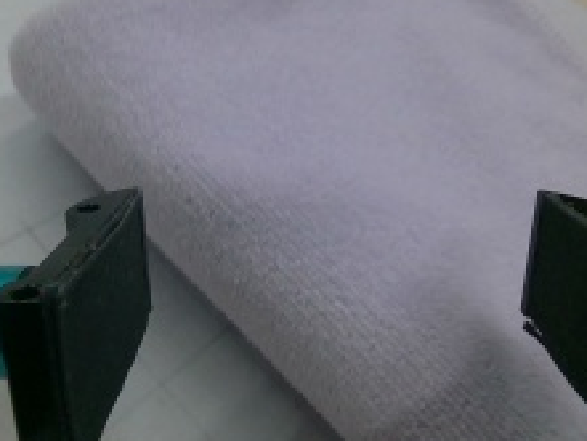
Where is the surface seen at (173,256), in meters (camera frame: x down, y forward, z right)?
(0.006, 0.105, -0.022)

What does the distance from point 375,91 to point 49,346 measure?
0.381 ft

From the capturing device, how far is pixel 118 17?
118mm

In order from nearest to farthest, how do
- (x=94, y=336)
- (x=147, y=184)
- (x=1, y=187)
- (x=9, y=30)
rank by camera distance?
(x=94, y=336)
(x=147, y=184)
(x=1, y=187)
(x=9, y=30)

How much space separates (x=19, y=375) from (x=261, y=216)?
0.045 meters

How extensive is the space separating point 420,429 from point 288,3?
11.8cm

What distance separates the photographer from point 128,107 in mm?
110

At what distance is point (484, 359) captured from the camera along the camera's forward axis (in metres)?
0.096

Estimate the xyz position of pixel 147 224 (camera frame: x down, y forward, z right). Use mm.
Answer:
(1, 107, -27)

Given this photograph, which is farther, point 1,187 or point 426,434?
point 1,187

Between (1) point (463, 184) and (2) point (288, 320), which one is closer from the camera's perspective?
(2) point (288, 320)

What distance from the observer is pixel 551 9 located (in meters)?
0.290

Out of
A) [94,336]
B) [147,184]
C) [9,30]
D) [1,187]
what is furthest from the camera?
[9,30]

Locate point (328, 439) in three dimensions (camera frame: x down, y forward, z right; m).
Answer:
(0.048, 0.128, 0.007)

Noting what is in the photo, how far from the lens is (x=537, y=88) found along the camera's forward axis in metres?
0.188

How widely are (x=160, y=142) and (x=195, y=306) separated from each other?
50 millimetres

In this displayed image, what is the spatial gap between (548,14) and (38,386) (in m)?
0.296

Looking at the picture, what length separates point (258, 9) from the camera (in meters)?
0.150

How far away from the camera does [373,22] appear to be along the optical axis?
173 mm

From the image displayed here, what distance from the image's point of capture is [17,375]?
0.065 meters

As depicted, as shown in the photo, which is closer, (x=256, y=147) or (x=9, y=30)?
(x=256, y=147)

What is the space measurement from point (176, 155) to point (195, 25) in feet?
0.147

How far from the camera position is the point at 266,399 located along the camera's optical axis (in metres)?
0.129
